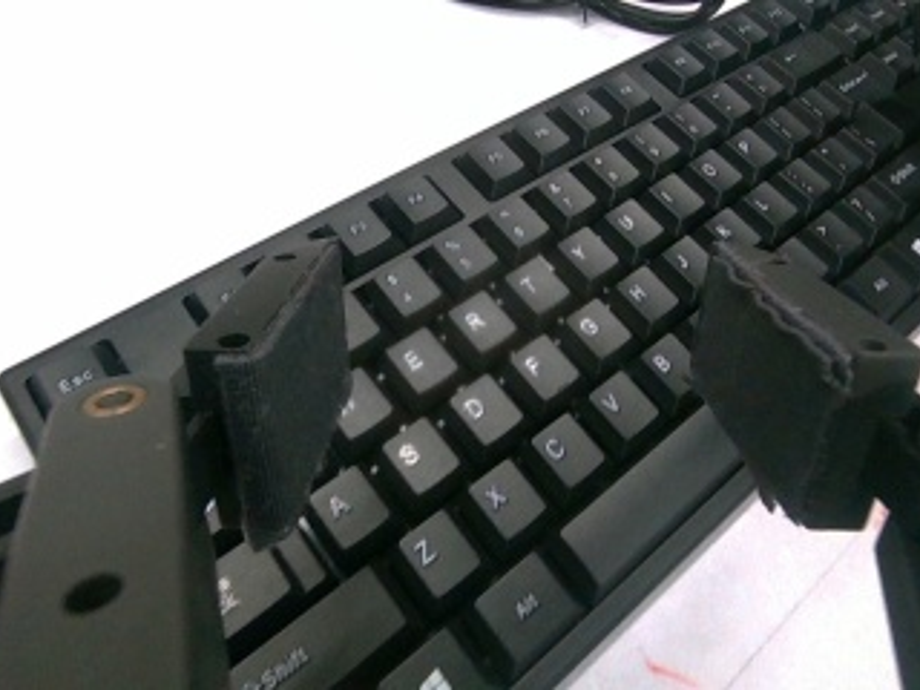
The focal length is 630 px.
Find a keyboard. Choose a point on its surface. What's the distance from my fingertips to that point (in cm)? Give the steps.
Where the fingertips would meet: pixel (507, 318), depth ≈ 10.8 cm
Keyboard: pixel (536, 478), depth ≈ 14.5 cm
Ahead = object depth − fingertip depth = 14.5 − 10.8 = 3.7 cm
Right of the fingertips ≈ 0.8 cm
Down from the fingertips ≈ 3.6 cm
Straight-line distance = √(ahead² + right² + down²) = √(3.7² + 0.8² + 3.6²) = 5.2 cm
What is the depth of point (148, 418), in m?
0.070
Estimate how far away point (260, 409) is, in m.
0.076
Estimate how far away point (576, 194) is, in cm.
18.1
